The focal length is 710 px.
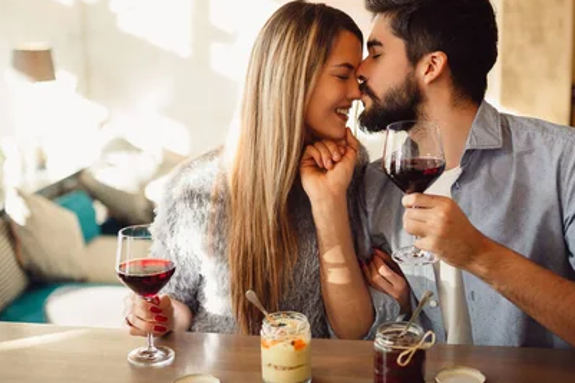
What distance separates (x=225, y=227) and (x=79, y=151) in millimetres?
3534

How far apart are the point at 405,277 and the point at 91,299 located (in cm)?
205

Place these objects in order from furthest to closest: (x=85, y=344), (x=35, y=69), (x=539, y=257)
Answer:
1. (x=35, y=69)
2. (x=539, y=257)
3. (x=85, y=344)

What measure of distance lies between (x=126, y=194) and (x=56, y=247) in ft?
3.05

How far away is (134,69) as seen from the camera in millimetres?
5085

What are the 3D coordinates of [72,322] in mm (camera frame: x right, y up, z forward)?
(-967, -586, 3230)

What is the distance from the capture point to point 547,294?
1.32m

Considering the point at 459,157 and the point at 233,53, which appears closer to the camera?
the point at 459,157

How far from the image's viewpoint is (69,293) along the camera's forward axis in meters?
3.43

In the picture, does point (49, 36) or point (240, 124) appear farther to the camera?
point (49, 36)

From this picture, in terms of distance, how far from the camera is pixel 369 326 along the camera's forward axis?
1736mm

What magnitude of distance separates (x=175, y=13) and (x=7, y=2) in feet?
3.80

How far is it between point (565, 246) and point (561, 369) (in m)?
0.46

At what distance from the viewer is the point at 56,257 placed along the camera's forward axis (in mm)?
3488

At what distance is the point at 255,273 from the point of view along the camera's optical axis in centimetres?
174

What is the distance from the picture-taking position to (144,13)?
5.01m

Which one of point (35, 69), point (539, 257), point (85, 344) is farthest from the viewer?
point (35, 69)

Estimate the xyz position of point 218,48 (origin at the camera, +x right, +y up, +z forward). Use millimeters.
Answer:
(-483, 1007, 4966)

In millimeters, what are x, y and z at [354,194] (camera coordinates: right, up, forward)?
(180, -7, 1899)

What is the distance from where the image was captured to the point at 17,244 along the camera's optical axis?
11.3ft

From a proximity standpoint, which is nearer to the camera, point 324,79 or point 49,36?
point 324,79

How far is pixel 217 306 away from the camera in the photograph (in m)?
1.81

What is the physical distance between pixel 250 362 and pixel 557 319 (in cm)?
57
